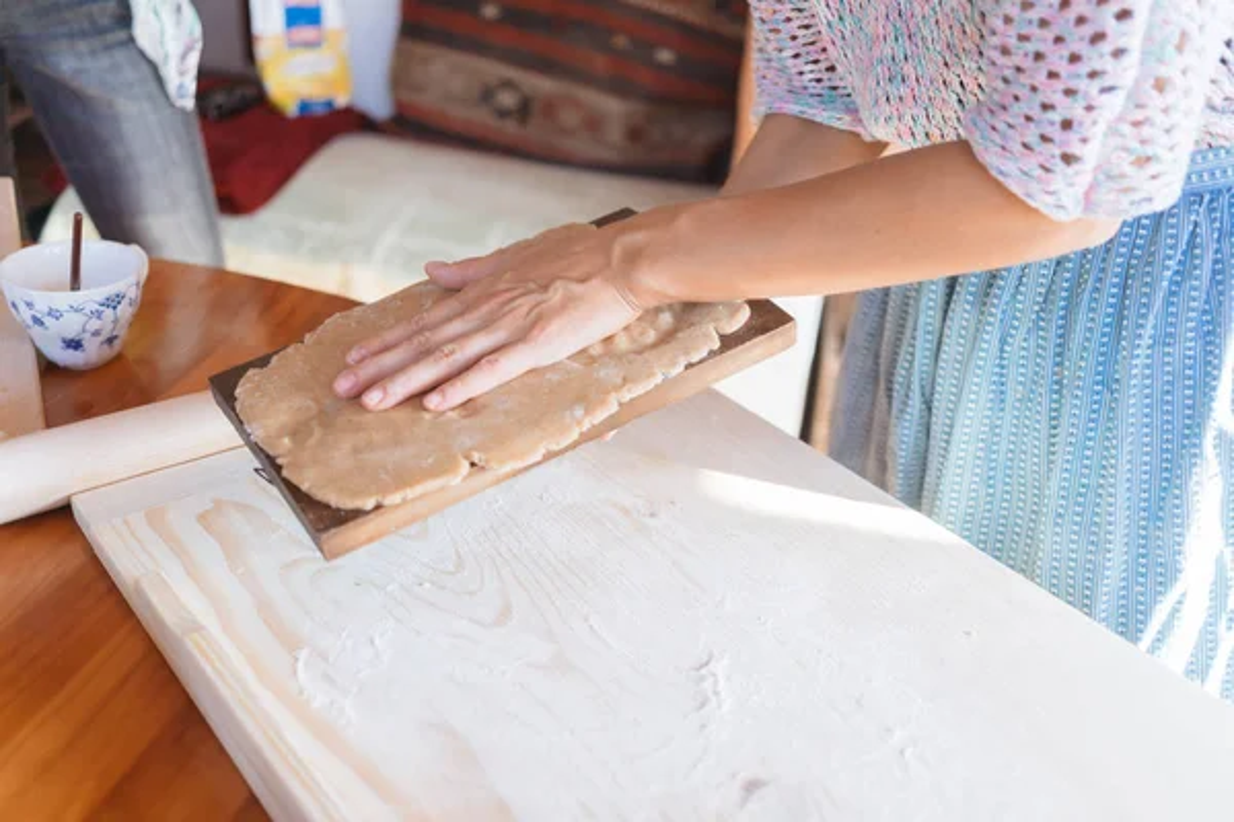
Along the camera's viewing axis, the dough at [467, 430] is 0.953 metres out.
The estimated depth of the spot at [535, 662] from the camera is 0.924 metres.
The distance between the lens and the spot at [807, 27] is 1.112 metres.
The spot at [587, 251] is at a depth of 1.015 metres.
